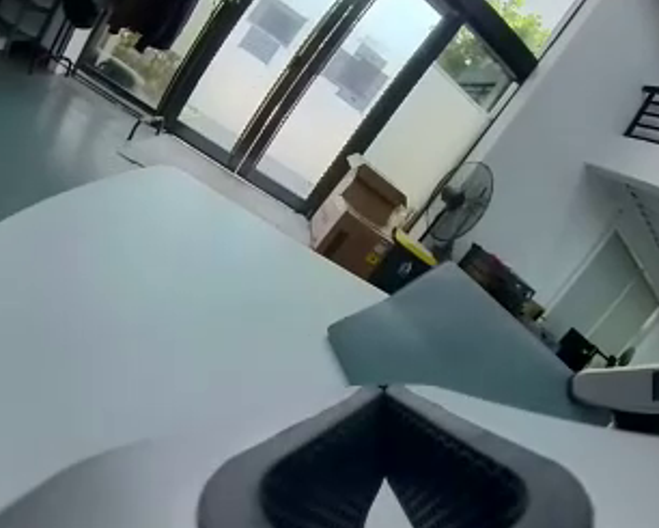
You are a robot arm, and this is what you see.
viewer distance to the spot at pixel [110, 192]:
11.1 in.
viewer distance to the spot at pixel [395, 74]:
99.4 in.
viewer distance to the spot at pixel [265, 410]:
8.6 in.
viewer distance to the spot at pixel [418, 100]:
103.8 in.
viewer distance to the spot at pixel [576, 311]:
150.1 in.
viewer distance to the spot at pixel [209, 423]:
7.2 in.
